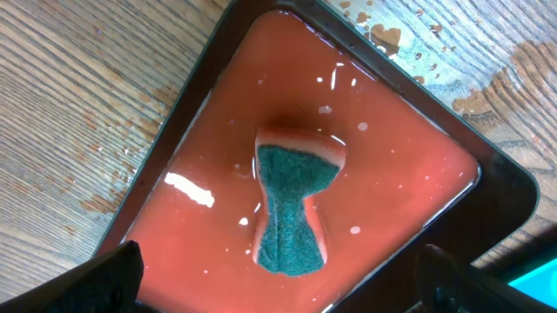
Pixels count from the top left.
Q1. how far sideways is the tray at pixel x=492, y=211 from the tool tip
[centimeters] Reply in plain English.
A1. Measured left/right from the fingertips, the tray at pixel x=492, y=211 sits 13 centimeters right.

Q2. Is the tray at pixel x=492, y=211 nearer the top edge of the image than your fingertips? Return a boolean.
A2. True.

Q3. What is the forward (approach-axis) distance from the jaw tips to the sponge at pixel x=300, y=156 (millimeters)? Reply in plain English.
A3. Measured along the approach axis, the fingertips are short of the sponge at pixel x=300, y=156 by 67 millimeters.

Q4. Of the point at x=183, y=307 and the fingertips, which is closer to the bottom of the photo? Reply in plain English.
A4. The point at x=183, y=307 is nearer the bottom of the photo than the fingertips.

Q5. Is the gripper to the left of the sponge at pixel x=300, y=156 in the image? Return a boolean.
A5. true

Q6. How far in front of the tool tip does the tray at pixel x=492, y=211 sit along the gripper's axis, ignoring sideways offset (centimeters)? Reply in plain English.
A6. Looking down the gripper's axis, the fingertips are behind the tray at pixel x=492, y=211 by 7 centimeters.

